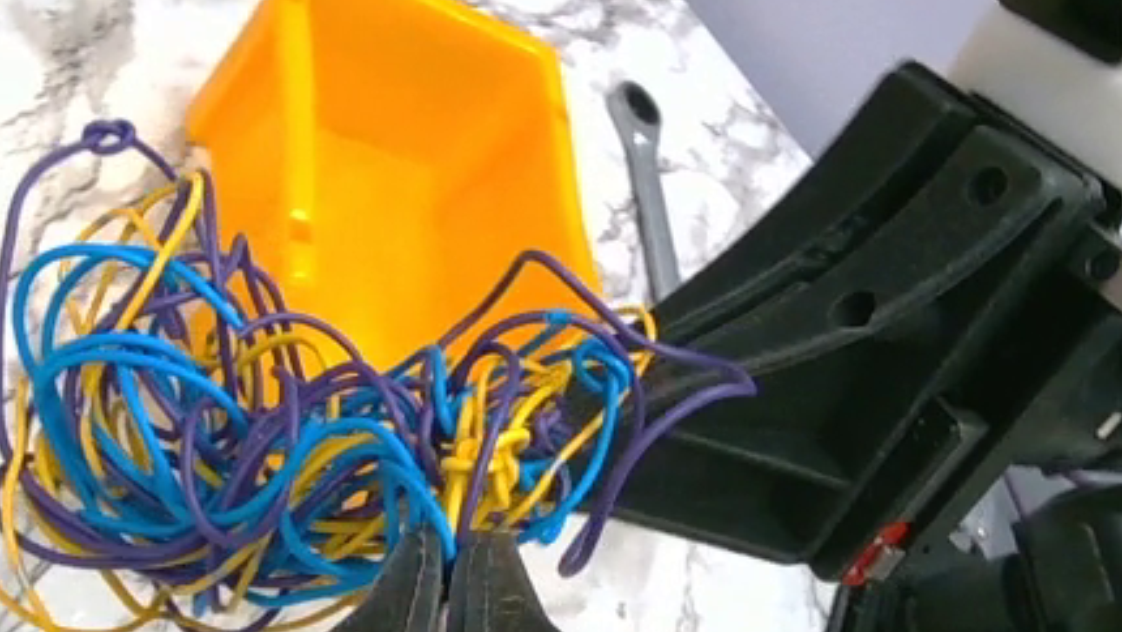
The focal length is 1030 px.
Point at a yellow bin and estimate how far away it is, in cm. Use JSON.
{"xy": [379, 124], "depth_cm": 41.8}
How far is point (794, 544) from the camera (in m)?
0.233
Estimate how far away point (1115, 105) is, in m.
0.196
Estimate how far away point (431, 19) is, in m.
0.368
